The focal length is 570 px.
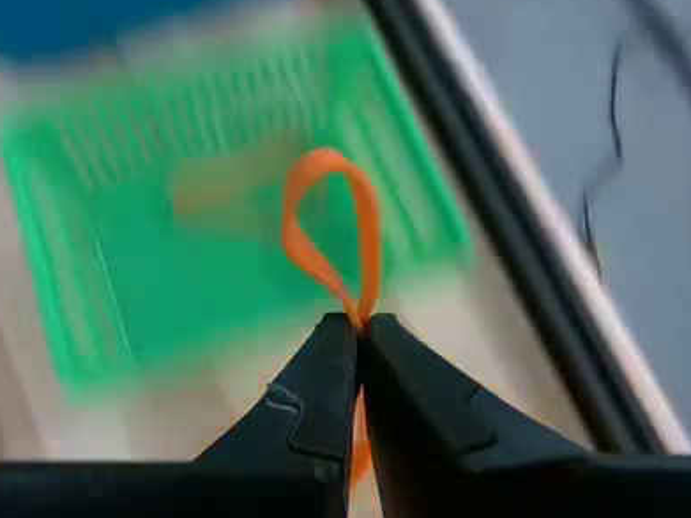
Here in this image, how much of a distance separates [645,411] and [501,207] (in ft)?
0.35

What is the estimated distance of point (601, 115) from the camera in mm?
1343

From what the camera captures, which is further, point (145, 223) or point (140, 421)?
point (145, 223)

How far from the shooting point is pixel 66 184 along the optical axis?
0.24m

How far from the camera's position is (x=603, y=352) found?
0.26 meters

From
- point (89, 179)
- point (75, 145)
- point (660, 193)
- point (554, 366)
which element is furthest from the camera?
point (660, 193)

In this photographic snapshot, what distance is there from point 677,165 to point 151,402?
1400mm

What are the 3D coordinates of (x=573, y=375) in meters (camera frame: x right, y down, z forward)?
(0.098, 0.050, 0.255)

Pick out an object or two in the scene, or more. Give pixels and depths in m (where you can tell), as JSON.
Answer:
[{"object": "orange rubber band", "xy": [333, 234]}, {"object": "green basket", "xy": [227, 197], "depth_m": 0.263}]

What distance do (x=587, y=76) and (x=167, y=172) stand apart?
4.412 ft

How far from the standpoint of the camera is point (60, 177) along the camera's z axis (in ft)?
0.76

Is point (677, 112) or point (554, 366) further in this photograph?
point (677, 112)

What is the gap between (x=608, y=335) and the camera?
0.26 metres

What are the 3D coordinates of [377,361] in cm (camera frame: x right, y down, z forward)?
(0.5, 1.6, 8.9)

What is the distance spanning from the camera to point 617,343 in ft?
0.85

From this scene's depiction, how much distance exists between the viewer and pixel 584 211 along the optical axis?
1.26 meters

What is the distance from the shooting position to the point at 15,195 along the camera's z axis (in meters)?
0.20

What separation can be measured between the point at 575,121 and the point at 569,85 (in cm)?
9.5
